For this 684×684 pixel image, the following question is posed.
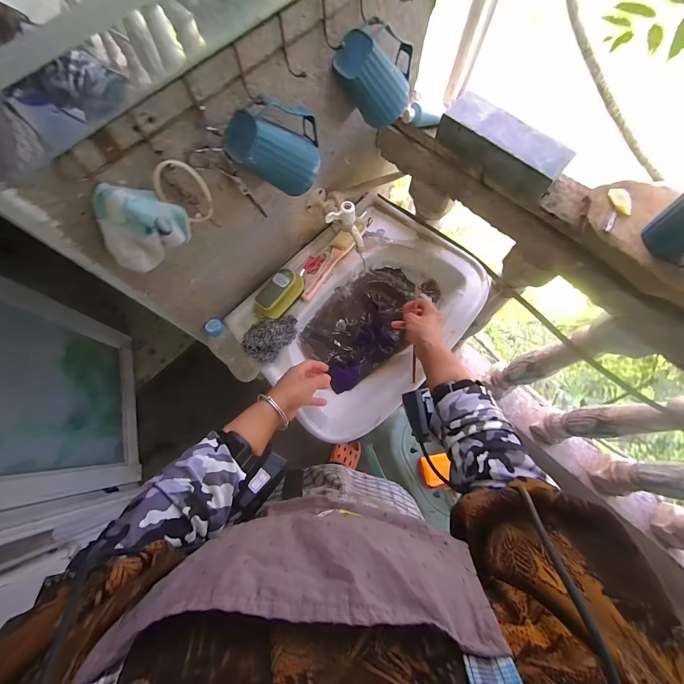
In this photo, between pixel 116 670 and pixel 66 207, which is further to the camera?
pixel 66 207

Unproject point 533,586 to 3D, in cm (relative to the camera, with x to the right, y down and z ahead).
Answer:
(12.4, 15.9, 20.3)

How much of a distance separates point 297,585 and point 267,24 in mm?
486

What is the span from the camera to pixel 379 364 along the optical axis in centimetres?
67.0

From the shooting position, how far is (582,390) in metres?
2.274

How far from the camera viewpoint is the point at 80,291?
1.336 metres

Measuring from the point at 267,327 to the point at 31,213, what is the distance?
0.351 m

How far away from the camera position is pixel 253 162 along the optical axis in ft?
1.181

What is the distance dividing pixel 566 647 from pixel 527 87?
2.486 feet

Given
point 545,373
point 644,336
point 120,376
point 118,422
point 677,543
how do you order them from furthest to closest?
point 120,376, point 118,422, point 677,543, point 545,373, point 644,336

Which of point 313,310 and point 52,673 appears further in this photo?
point 313,310

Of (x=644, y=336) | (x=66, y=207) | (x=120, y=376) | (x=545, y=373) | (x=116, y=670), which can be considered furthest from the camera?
(x=120, y=376)

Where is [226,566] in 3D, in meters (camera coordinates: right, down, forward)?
(-0.072, 0.140, 0.195)

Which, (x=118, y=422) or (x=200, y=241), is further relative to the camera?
(x=118, y=422)

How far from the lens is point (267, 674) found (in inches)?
6.34

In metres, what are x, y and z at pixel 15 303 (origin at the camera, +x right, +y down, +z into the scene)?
(-0.938, -0.110, 0.898)

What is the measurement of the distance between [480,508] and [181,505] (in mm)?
280

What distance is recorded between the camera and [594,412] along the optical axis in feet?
2.590

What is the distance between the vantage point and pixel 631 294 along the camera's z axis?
466 mm

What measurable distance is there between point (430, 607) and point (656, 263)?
0.502 meters

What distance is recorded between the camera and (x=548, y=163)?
46.0cm

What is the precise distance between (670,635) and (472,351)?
942 millimetres

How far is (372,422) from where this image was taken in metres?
0.559
